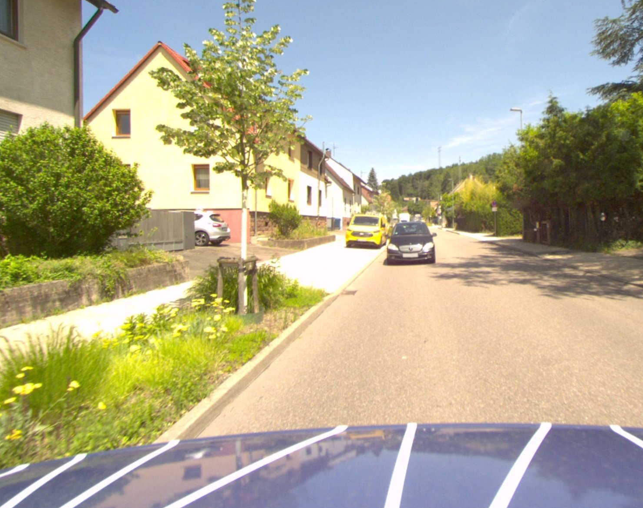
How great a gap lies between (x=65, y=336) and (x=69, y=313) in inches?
42.1

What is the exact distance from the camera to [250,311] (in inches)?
271

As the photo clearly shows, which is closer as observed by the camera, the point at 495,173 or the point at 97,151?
the point at 97,151

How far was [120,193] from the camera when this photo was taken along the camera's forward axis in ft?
29.7

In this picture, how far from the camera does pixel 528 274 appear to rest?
10715 millimetres

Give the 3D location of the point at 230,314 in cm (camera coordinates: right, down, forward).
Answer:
(-133, 94, 696)

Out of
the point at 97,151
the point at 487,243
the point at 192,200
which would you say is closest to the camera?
the point at 97,151

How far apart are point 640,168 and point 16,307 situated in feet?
54.9

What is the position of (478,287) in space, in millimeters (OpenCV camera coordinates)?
(3826, 838, 8987)

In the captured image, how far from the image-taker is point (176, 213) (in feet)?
61.3

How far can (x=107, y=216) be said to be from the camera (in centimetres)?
871

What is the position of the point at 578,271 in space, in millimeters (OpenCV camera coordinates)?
(7725, 576, 10504)

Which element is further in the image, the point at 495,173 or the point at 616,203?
the point at 495,173

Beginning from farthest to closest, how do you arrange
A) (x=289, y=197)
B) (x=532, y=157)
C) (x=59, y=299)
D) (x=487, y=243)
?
(x=289, y=197)
(x=487, y=243)
(x=532, y=157)
(x=59, y=299)

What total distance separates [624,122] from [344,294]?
12.1 meters

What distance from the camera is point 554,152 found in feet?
42.9

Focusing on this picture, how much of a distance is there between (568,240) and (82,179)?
56.6 feet

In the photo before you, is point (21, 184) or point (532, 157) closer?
point (21, 184)

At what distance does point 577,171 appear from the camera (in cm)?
1282

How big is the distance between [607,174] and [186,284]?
1354cm

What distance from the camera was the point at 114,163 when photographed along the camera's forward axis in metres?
9.67

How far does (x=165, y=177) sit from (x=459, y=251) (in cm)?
1554

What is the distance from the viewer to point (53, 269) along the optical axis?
843cm
